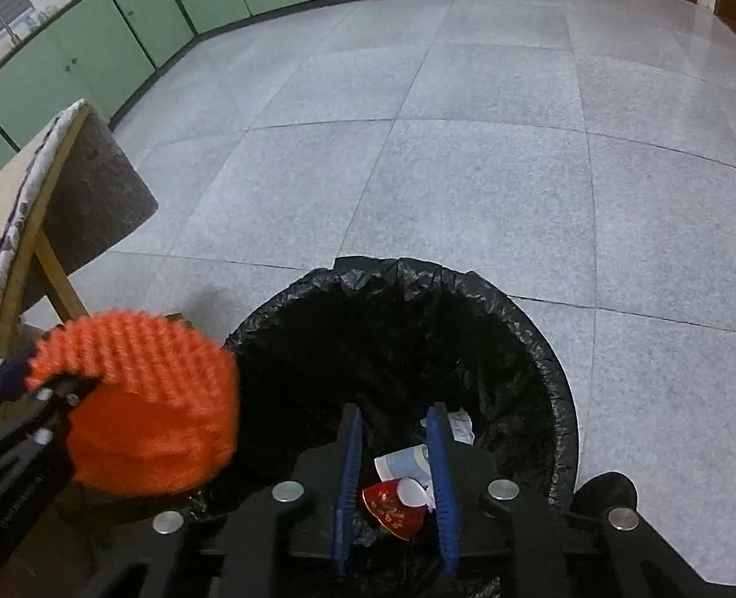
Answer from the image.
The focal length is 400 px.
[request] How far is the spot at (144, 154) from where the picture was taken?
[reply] 1.357 metres.
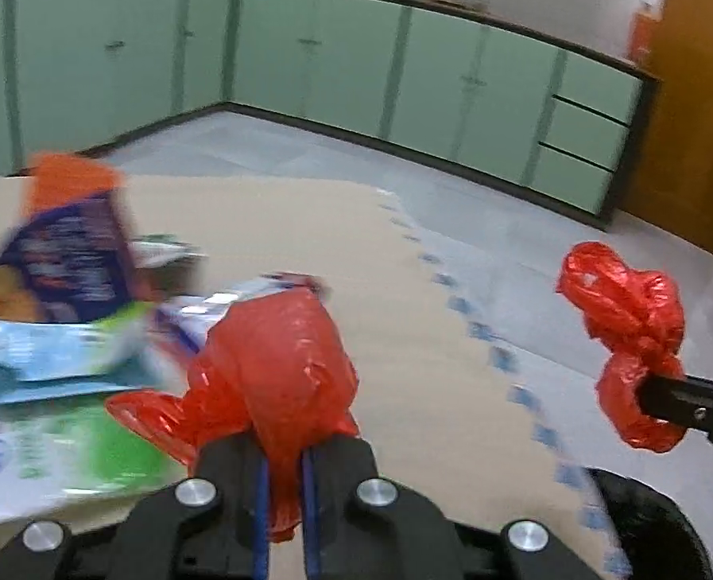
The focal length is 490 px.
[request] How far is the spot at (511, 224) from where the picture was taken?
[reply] 1.982 metres.
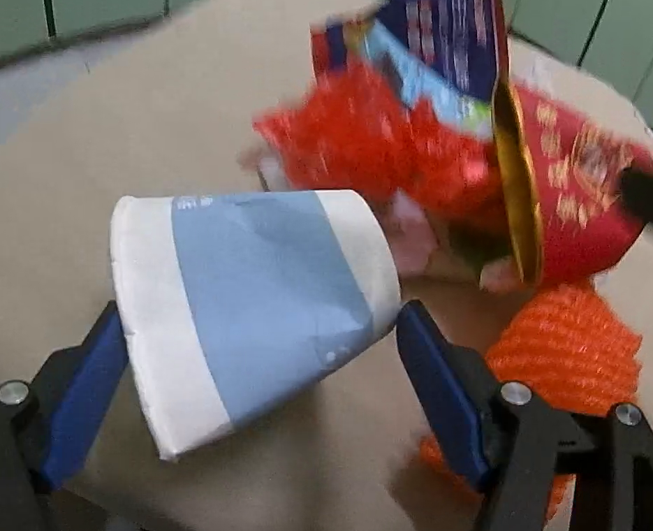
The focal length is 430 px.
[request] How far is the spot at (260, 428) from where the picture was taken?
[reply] 0.155 metres.
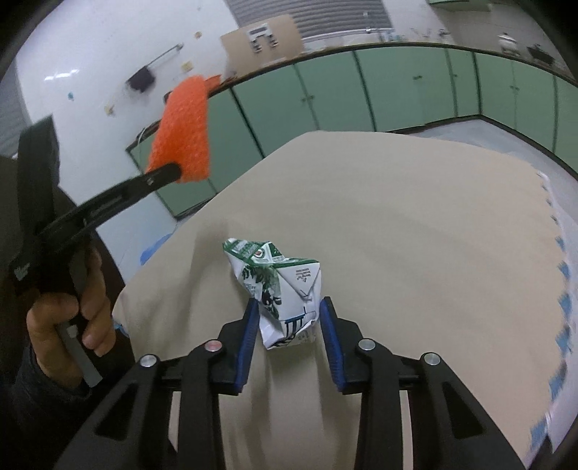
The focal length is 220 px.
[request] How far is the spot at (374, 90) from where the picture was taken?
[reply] 1.240 metres.
